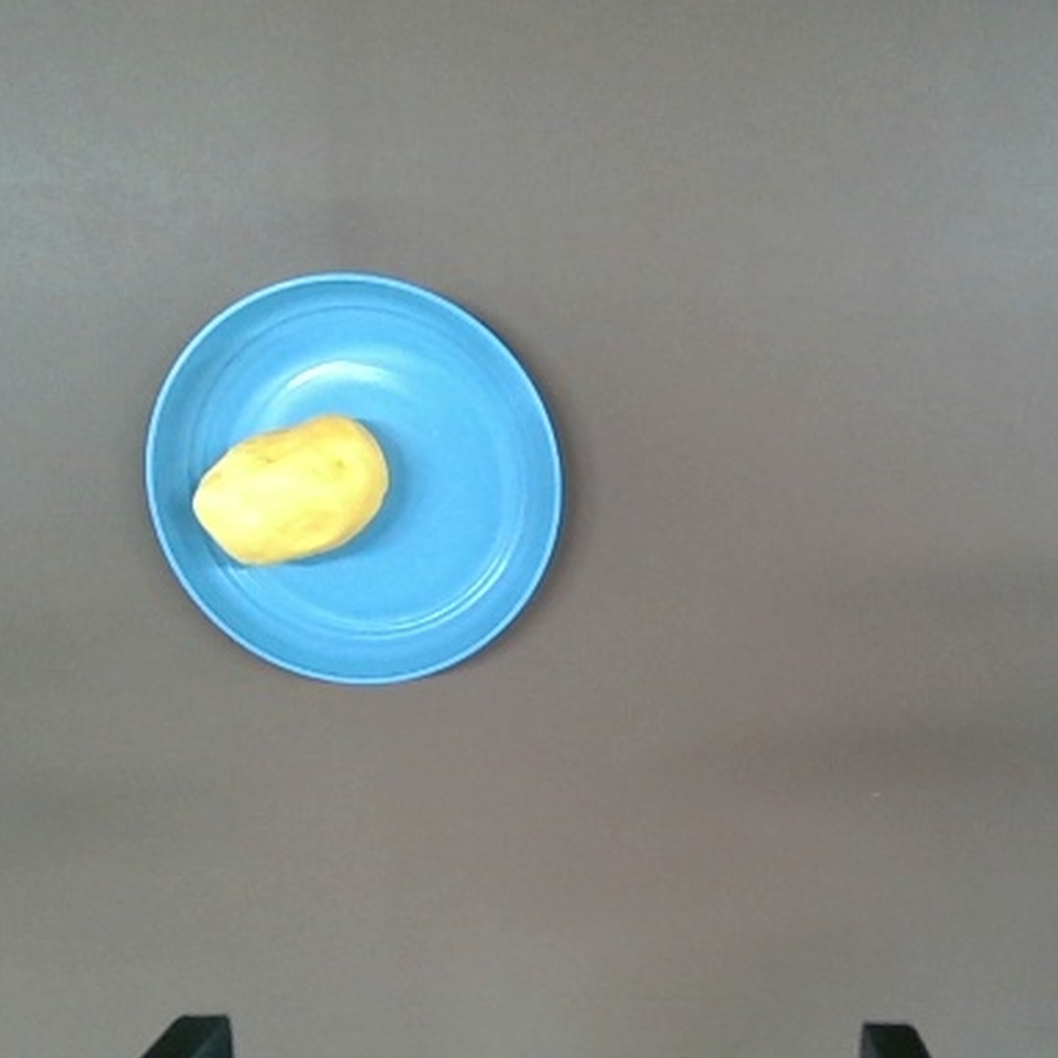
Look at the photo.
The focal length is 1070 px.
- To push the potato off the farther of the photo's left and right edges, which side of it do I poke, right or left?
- left
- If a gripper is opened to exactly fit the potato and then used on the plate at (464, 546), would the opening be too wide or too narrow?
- too narrow
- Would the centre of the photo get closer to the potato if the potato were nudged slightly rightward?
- yes
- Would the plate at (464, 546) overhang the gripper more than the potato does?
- yes
